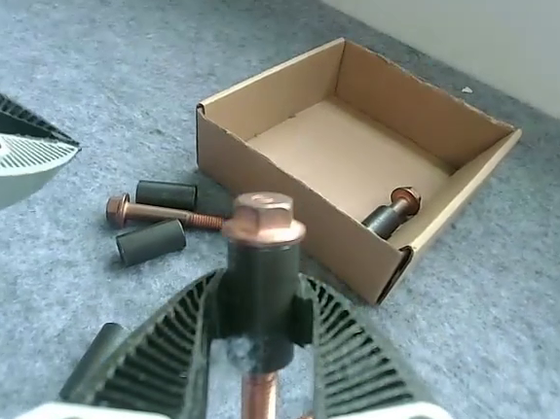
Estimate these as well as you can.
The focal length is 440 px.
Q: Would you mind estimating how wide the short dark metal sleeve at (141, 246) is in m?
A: about 0.017 m
